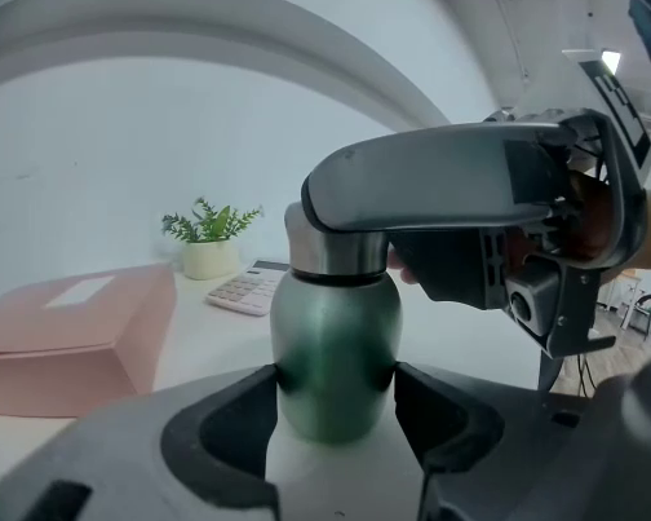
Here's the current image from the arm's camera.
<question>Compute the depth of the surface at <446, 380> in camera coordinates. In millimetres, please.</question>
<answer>Roughly 57 mm from the viewpoint.</answer>
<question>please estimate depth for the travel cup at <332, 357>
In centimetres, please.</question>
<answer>Depth: 7.0 cm.</answer>
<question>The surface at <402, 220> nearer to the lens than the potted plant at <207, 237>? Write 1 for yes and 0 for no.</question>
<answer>1</answer>
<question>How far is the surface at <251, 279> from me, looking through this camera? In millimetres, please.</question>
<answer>324 mm, roughly.</answer>
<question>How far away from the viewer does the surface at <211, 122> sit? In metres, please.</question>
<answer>That's 0.408 m.</answer>
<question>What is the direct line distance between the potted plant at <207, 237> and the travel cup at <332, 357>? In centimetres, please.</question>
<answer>Around 43.6 cm, point to point.</answer>
